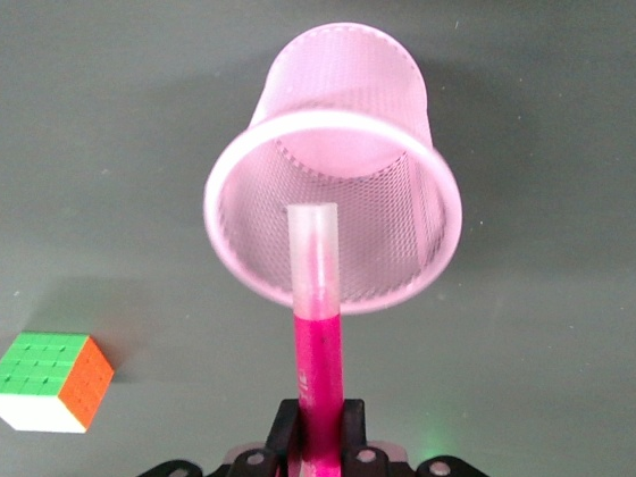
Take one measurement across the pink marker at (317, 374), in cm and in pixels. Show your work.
Real span ≈ 1.5 cm
Endpoints: (297, 375), (341, 373)
Apparent span = √((341 − 297)² + (375 − 373)²) = 44 px
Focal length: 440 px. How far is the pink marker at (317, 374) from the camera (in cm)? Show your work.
Distance from the camera = focal length × real span ÷ apparent span = 440 × 1.5 ÷ 44 = 15.0 cm
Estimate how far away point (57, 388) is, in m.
0.337
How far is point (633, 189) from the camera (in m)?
0.251
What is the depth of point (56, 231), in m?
0.288
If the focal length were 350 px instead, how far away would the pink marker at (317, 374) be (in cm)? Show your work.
Distance from the camera = focal length × real span ÷ apparent span = 350 × 1.5 ÷ 44 = 11.9 cm
